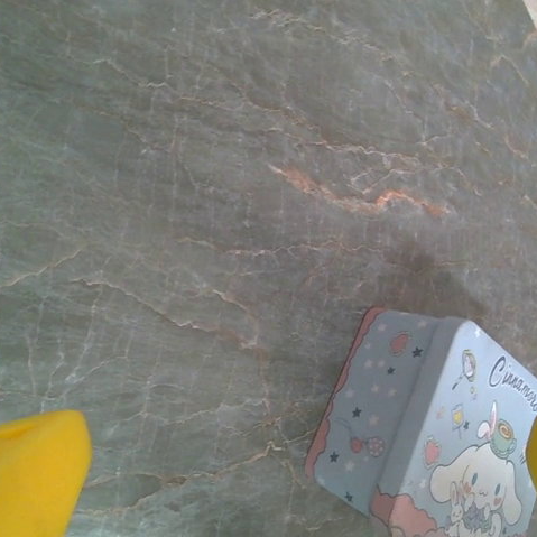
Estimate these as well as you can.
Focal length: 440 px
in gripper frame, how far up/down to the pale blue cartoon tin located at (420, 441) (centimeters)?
11.5cm down
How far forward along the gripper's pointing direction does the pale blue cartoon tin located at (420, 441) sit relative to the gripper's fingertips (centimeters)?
10.4cm
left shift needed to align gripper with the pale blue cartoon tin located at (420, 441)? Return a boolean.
false
